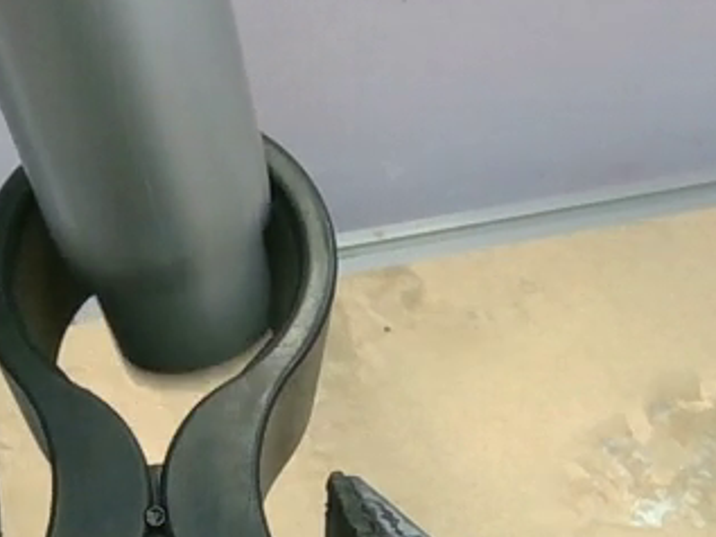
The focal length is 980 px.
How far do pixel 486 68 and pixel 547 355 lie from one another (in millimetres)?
153

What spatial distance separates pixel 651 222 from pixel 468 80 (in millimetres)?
116

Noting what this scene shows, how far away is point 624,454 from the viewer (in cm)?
42.6

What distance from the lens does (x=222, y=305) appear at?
147 millimetres

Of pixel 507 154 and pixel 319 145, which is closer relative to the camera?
pixel 319 145

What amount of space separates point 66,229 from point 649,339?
0.381m

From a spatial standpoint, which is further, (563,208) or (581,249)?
(563,208)

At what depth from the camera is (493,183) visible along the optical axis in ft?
1.887

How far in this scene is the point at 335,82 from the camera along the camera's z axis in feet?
1.623

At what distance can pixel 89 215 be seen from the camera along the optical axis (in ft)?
0.435

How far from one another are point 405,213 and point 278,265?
1.376 ft

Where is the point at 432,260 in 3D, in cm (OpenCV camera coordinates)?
(3.4, -0.3, 49.5)

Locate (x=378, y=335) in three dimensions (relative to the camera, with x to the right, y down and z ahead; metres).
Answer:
(0.008, 0.031, 0.458)

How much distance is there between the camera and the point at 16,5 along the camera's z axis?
11.0 centimetres

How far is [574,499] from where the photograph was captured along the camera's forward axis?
407 millimetres

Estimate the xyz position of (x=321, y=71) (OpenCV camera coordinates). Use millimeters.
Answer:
(-20, -94, 488)

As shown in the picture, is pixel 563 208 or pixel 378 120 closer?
pixel 378 120

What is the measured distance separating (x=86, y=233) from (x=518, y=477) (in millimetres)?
309

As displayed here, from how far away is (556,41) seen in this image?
0.526m

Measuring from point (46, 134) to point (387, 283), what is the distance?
0.362 m

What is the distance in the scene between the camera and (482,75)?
1.719 ft
